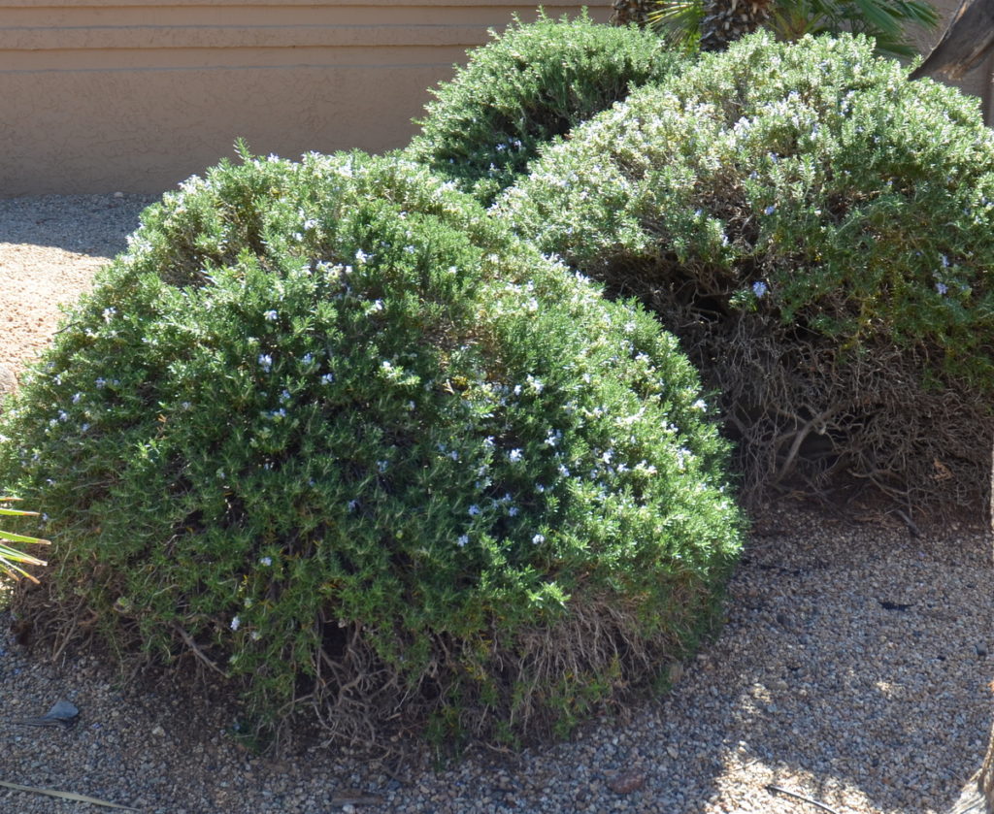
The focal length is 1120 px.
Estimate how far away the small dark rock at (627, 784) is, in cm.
298.0
